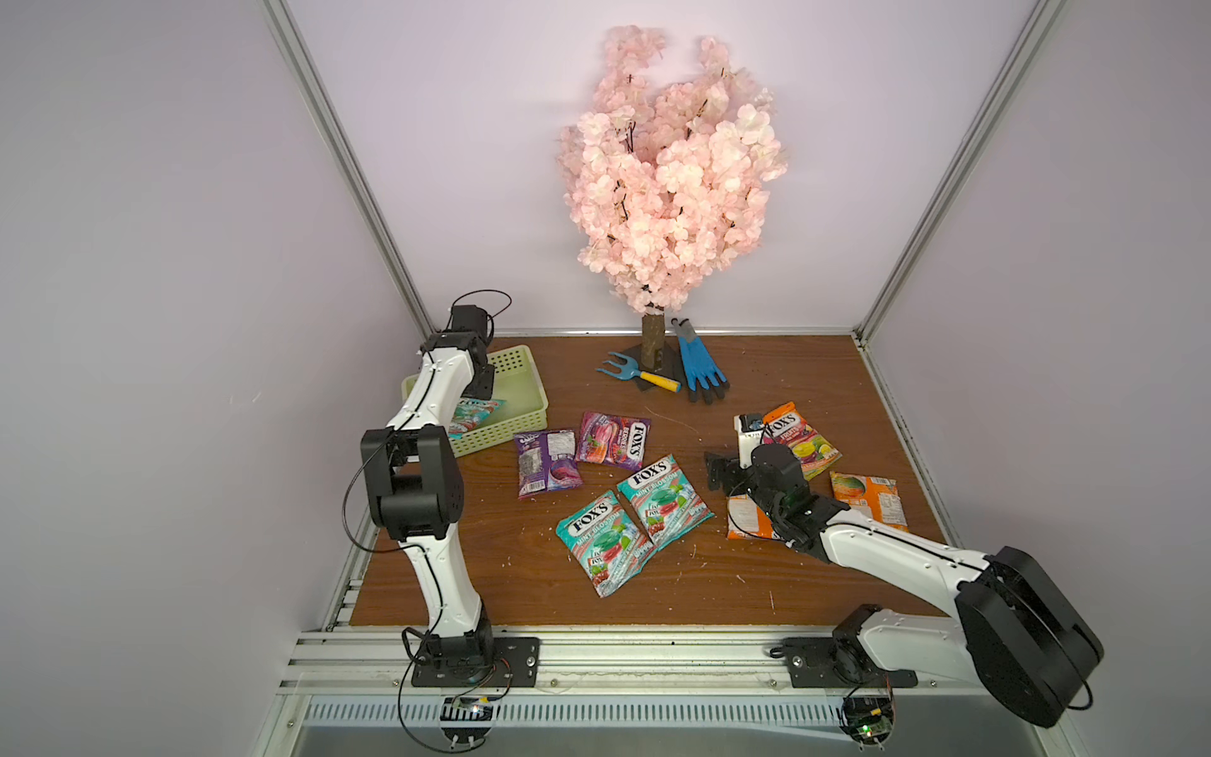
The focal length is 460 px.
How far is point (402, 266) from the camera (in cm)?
108.1
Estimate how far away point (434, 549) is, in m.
0.56
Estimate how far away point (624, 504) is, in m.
0.92
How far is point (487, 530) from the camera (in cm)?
90.2
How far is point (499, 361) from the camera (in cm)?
111.0
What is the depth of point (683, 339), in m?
1.18
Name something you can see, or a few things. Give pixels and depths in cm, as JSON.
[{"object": "green mint blossom candy bag", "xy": [665, 504], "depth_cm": 90.8}, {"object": "teal garden fork yellow handle", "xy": [626, 373], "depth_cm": 113.5}, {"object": "artificial pink blossom tree", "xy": [670, 169], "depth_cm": 66.2}, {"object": "blue grey gardening glove", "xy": [701, 375], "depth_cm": 111.5}]
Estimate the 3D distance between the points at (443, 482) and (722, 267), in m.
0.57
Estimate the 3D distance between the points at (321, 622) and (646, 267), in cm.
88.0
